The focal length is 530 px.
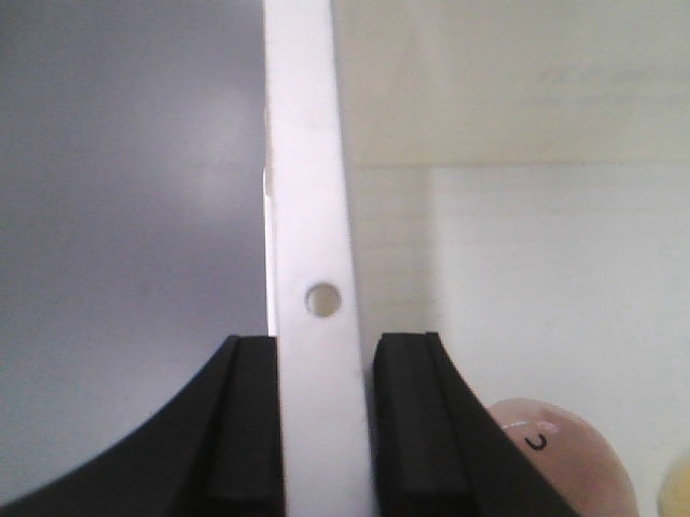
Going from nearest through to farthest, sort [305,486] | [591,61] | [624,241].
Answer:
[305,486] → [591,61] → [624,241]

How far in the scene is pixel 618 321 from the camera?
1.101 feet

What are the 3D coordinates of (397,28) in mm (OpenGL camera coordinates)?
(26, 82, -211)

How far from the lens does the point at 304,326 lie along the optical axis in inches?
3.57

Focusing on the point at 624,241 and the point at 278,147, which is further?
the point at 624,241

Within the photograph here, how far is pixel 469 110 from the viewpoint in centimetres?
29.0

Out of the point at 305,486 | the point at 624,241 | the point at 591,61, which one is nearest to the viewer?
the point at 305,486

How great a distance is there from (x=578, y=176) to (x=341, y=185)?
31.3cm

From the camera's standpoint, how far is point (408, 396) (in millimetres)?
88

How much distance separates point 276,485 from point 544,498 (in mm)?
36

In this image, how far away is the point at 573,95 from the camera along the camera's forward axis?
28.8 centimetres

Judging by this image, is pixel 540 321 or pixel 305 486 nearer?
pixel 305 486

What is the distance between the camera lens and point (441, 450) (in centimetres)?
7.7

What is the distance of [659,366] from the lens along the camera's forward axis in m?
0.327

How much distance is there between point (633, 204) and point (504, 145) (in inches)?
4.13

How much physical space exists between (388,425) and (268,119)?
0.060 m

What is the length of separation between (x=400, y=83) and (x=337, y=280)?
7.12 inches

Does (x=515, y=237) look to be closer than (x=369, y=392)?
No

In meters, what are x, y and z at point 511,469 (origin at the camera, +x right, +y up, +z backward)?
(0.025, -0.032, -0.074)

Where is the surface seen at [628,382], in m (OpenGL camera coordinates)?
(0.177, -0.089, -0.321)

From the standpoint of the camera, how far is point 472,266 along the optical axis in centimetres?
33.7

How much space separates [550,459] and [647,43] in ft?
0.630

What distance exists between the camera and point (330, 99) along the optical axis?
105 mm
